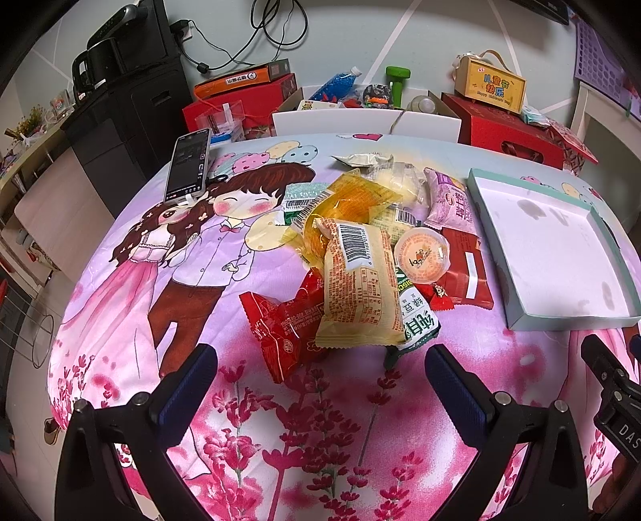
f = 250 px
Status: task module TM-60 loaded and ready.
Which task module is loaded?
Task module TM-60
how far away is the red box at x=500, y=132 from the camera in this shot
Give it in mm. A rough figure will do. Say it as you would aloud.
Three hundred ninety millimetres.
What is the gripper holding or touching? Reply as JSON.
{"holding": null, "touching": null}
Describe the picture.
A pile of colourful snack packets sits on a pink cartoon-print tablecloth between a phone and an empty white tray, with boxes and cables behind.
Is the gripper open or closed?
The gripper is open.
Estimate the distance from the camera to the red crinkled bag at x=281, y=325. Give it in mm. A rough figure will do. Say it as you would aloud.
One hundred fifty-nine millimetres.
